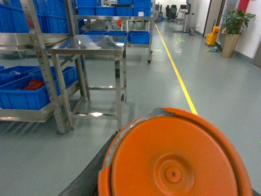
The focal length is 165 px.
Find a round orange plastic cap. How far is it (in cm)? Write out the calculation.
Pixel: (173, 157)
Opposite edges: (107, 151), (237, 151)
Apparent span = 237 − 107 = 130 px
Actual span ≈ 5.7 cm
Distance = focal length × actual span ÷ apparent span = 165 × 5.7 ÷ 130 = 7.2 cm
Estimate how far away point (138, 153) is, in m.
0.079
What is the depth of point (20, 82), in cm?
148.5
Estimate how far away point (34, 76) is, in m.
1.643
